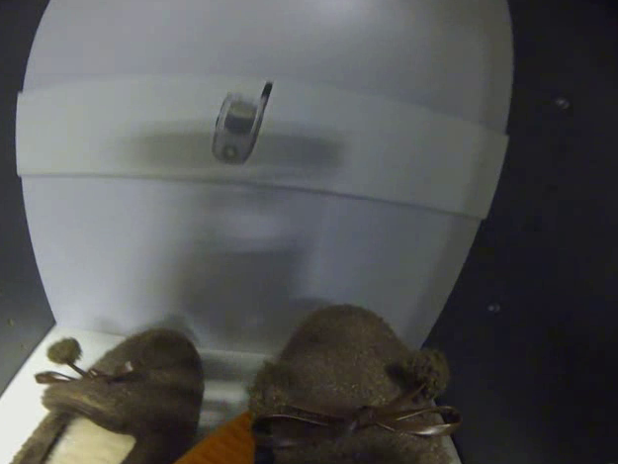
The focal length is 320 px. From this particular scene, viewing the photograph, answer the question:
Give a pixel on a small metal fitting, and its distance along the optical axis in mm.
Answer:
(238, 127), 163 mm

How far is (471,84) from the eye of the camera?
15.6 cm

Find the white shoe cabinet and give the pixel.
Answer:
(253, 235)

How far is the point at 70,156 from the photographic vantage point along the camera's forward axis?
0.537ft

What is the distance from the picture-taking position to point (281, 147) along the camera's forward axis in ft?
0.56

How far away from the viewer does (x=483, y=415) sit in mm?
148

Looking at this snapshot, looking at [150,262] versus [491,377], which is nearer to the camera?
[491,377]

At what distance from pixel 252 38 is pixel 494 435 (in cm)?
28.9

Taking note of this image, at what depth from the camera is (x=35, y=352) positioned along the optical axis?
0.596 ft

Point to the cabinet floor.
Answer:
(11,423)

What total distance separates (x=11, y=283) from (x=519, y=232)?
348 millimetres

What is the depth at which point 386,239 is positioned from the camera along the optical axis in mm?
203

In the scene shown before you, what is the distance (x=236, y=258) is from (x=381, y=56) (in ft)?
0.55

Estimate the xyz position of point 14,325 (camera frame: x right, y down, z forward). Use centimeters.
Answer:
(-22.6, 7.5, 16.1)

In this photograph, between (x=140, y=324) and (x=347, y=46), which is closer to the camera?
(x=347, y=46)

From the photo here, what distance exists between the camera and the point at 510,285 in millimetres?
162

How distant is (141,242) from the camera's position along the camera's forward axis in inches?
7.91

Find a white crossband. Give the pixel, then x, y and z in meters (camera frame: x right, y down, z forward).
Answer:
[116,137], at (-0.112, -0.069, 0.161)

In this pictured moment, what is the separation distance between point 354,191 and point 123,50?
168mm

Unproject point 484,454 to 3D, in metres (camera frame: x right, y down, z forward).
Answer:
(0.113, 0.149, 0.130)
